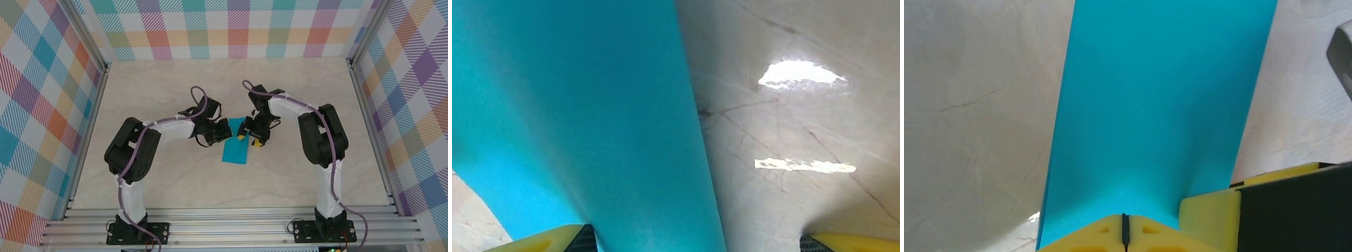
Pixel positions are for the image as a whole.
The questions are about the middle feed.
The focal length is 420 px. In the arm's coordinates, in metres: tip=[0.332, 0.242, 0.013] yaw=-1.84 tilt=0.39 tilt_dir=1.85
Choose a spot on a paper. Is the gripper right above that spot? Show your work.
Paper: at (522, 22)
Where the gripper would land: (705, 245)
Offset right in the picture ≈ -0.027 m
Offset up in the picture ≈ 0.054 m
Picture right, in the arm's axes = (cos(yaw), sin(yaw)) = (cos(-1.84), sin(-1.84)) = (-0.266, -0.964)
Picture up, in the arm's axes = (-sin(yaw), cos(yaw)) = (0.964, -0.266)
Move = offset right * picture right + offset up * picture up = -0.027 * (-0.266, -0.964) + 0.054 * (0.964, -0.266) = (0.059, 0.012) m
Target = tip + move = (0.332, 0.242) + (0.059, 0.012) = (0.391, 0.254) m
Length of the move = sqrt(0.059^2 + 0.012^2) = 0.060 m
Lined up (within 0.02 m)? 0.060 >= 0.02, so no
